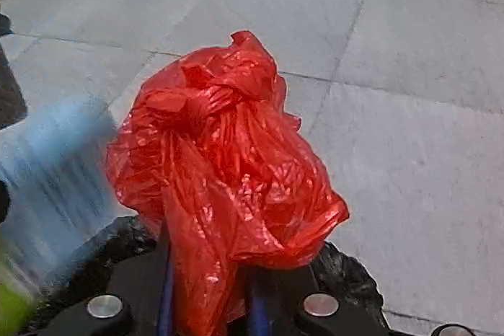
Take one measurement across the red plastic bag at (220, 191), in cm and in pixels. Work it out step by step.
Actual size ≈ 4.7 cm
Endpoints: (149, 227), (309, 147)
Size in pixels = √((309 − 149)² + (227 − 147)²) = 179 px
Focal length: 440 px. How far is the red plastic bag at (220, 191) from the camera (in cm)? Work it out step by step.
Distance = focal length × actual size ÷ size in pixels = 440 × 4.7 ÷ 179 = 11.6 cm
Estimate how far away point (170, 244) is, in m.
0.101
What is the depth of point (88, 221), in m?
0.156
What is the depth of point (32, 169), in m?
0.154
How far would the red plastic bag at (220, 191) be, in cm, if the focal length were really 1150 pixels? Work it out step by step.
Distance = focal length × actual size ÷ size in pixels = 1150 × 4.7 ÷ 179 = 30.2 cm
